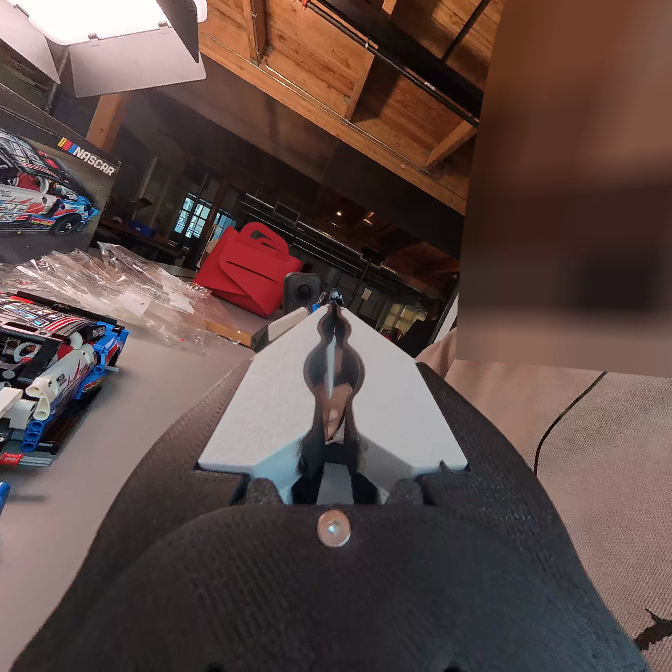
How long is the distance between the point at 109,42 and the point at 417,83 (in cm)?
289.5

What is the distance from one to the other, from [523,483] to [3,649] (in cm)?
19.8

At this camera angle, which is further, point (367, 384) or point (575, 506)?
point (575, 506)

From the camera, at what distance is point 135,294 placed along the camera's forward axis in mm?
484

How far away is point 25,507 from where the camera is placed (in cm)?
15.9

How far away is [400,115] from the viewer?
3.49m

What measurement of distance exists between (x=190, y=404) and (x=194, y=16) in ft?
1.78

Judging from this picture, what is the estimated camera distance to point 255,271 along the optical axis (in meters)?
1.02

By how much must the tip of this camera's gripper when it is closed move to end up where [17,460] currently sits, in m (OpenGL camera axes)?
(-0.185, -0.087, -0.011)

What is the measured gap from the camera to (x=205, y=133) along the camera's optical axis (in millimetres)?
4156

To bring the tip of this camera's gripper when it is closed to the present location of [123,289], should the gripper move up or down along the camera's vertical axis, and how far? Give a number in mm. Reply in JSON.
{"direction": "up", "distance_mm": 63}

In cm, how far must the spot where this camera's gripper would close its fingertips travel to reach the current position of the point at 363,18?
322.8

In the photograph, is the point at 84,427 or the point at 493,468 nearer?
the point at 493,468

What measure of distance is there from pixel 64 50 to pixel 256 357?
72.6 cm

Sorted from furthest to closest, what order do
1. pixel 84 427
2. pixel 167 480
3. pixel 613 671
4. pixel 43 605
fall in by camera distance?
pixel 84 427 → pixel 43 605 → pixel 167 480 → pixel 613 671

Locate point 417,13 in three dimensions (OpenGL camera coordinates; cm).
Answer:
(69.0, 272.5, -238.0)

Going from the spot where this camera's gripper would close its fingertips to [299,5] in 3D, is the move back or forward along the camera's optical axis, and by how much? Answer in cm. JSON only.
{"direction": "forward", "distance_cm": 258.3}

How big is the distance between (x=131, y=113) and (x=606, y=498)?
17.592 feet

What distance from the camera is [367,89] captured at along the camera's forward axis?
3.33 m

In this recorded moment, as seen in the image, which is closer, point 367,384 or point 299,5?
point 367,384

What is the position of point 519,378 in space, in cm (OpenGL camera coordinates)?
(17.3, -4.0, -26.6)

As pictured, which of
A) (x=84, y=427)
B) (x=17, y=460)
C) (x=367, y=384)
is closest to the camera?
(x=367, y=384)

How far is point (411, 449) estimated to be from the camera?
6.8cm

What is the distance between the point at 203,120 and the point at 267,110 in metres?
0.95

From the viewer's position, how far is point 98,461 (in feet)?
0.68

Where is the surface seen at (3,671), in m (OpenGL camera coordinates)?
(-0.124, -0.125, -0.105)

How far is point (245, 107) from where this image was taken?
3757 millimetres
